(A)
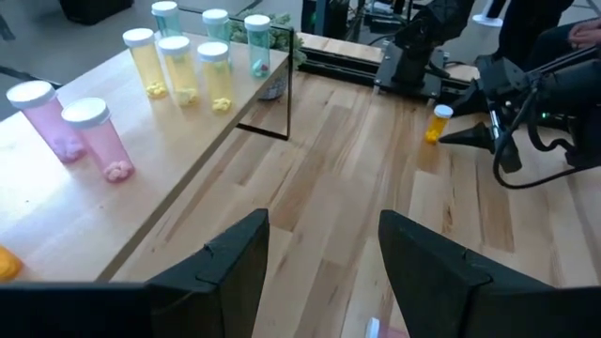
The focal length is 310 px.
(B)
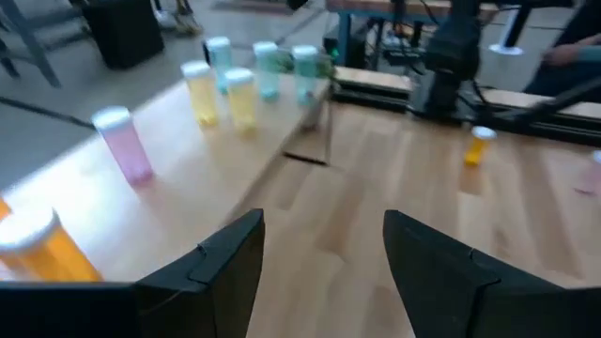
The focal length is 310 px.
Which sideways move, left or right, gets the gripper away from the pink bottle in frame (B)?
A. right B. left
A. right
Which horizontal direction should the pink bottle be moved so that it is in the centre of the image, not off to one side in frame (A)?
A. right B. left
A. right
